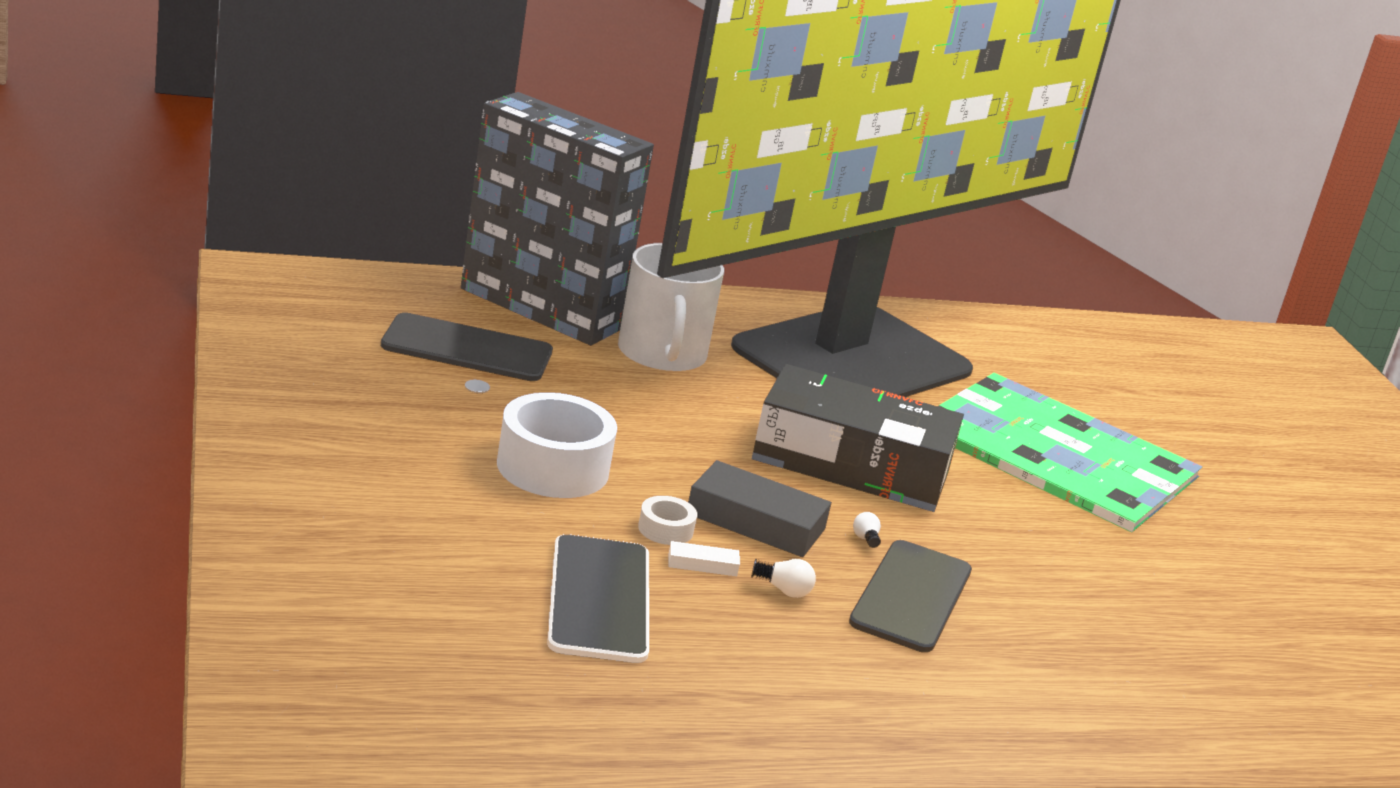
distance between the coin at 477,386 and the bulb at 868,528 (m) = 0.4
the spot at 1150,168 → the box at 555,216 length (m) = 3.0
the spot at 1150,168 camera distance (m) = 4.6
